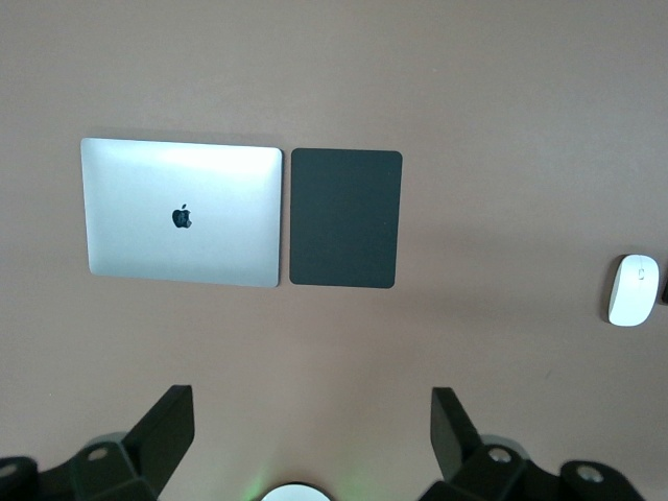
(1) If I'm looking through this camera, how far away is the closed silver laptop at pixel (184,212)? Give it in cm. Reply in plain English.
Solution: It's 61.2 cm away.
(2) Please report the distance between the lens and the point at (323,49). Give it in cm. Reply in plain English.
Solution: Approximately 56.6 cm.
(3) So how far is the point at (636,132) from the closed silver laptop at pixel (184,212)? Give it in cm. Reply in plain English.
Solution: Straight line: 67.1 cm.
(4) Can you measure the point at (340,29) to the point at (323,49)? Give it in cm. Reply in plain English.
Solution: Roughly 3.6 cm.
(5) Give me the range from the camera to the point at (348,173). Give it in cm. Reply in plain English.
Solution: Looks like 59.9 cm.
